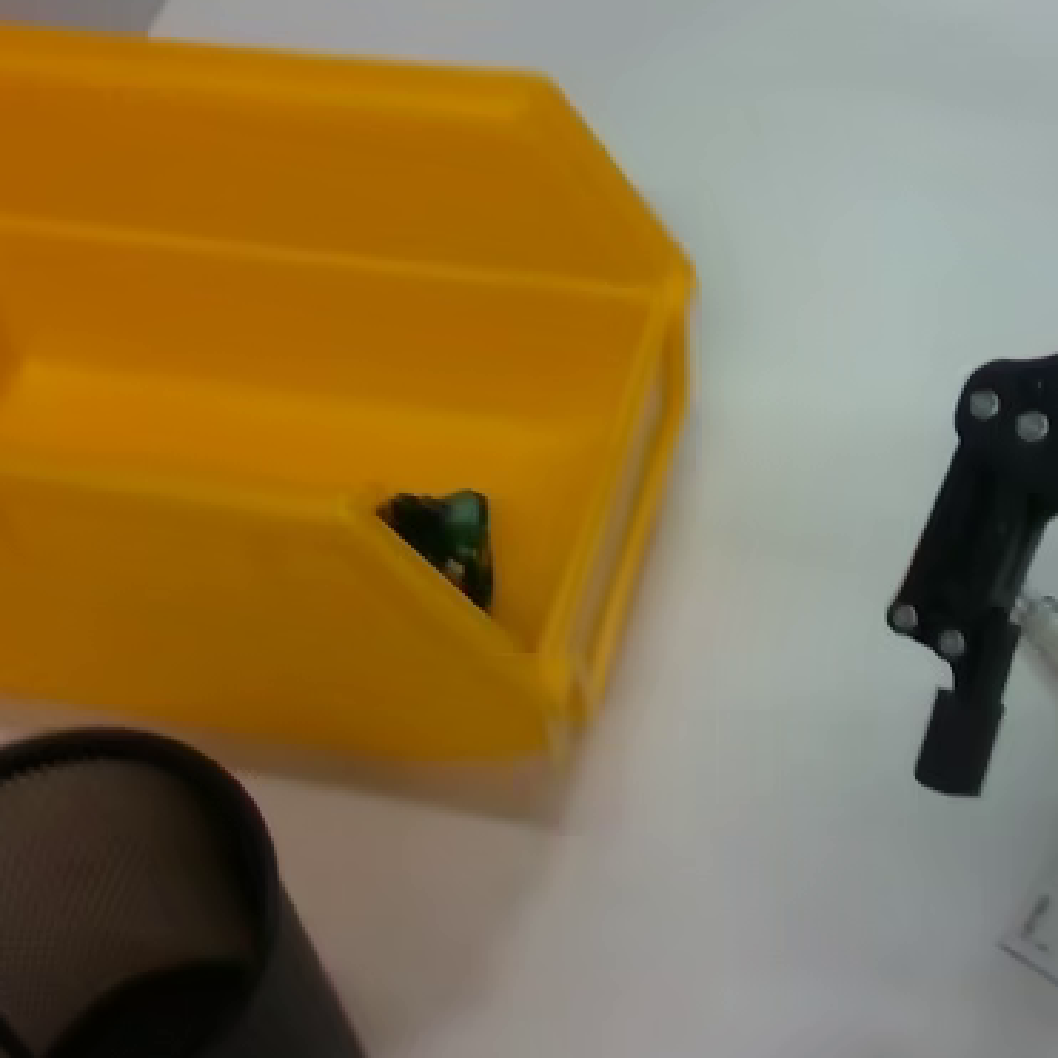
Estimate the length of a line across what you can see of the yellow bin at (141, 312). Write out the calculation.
True size: about 16.7 cm
Edge pixels: (191, 722), (253, 52)
Apparent size = sqrt((253 - 191)^2 + (722 - 52)^2) = 673 px
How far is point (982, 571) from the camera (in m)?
0.30
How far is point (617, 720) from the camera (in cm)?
44.1
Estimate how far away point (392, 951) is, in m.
0.40
